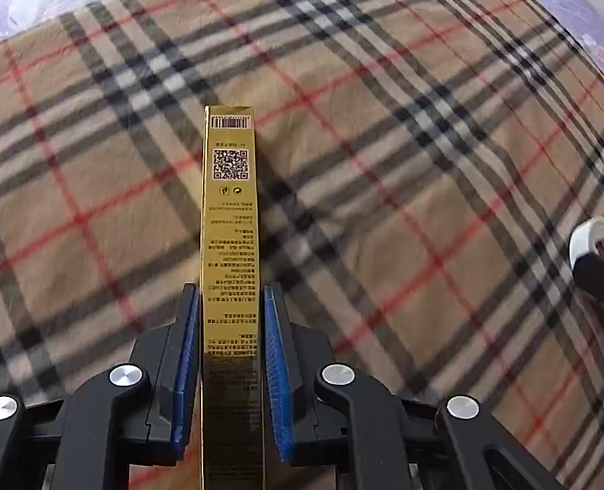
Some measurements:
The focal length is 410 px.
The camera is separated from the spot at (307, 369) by 3.5 inches.
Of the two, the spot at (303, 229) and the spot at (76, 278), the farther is the spot at (303, 229).
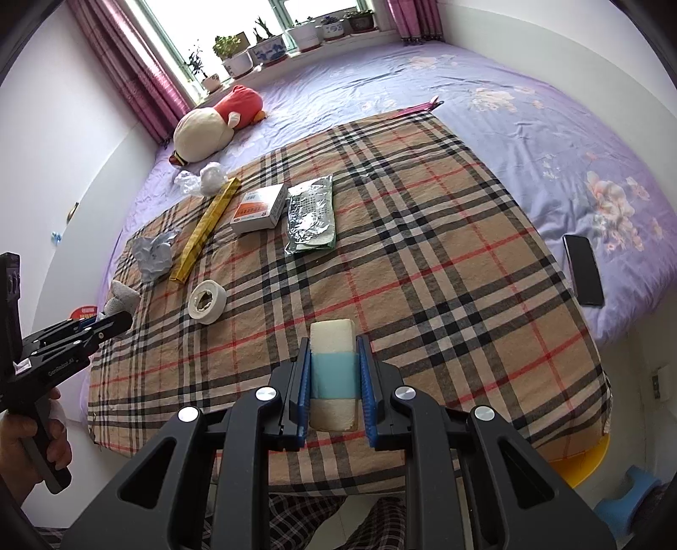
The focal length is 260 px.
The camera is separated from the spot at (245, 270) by 8.9 inches.
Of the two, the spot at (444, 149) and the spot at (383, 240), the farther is the spot at (444, 149).
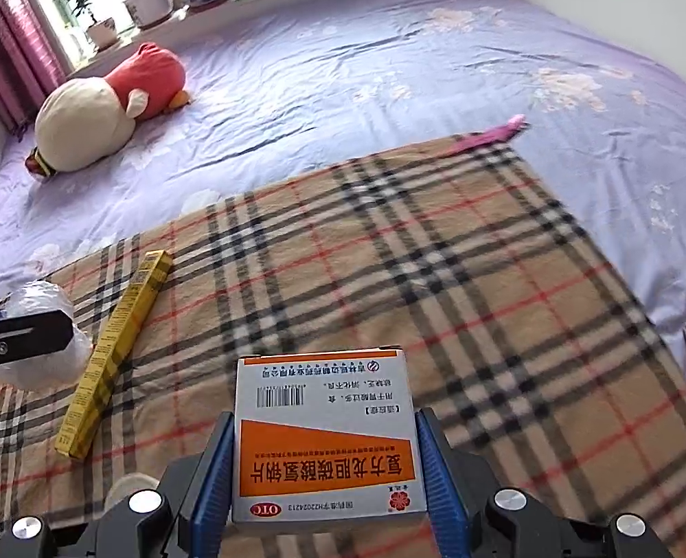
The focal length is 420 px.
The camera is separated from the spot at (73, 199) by 36.3 inches.
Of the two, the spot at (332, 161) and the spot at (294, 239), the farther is the spot at (332, 161).
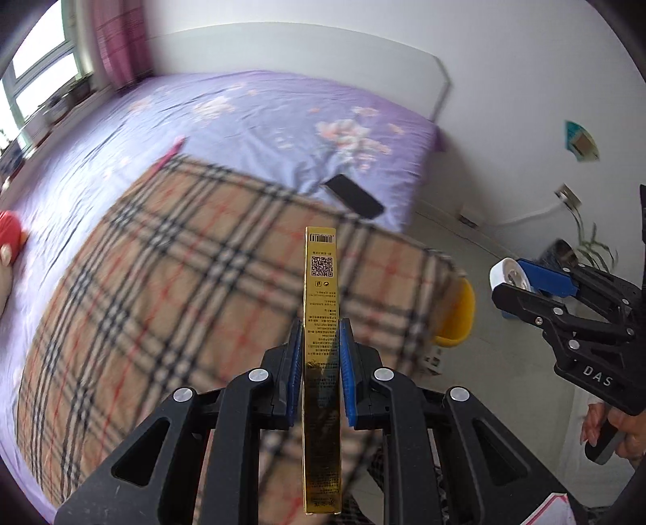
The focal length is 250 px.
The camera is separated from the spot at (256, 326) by 7.2 inches.
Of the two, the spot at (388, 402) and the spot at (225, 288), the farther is the spot at (225, 288).
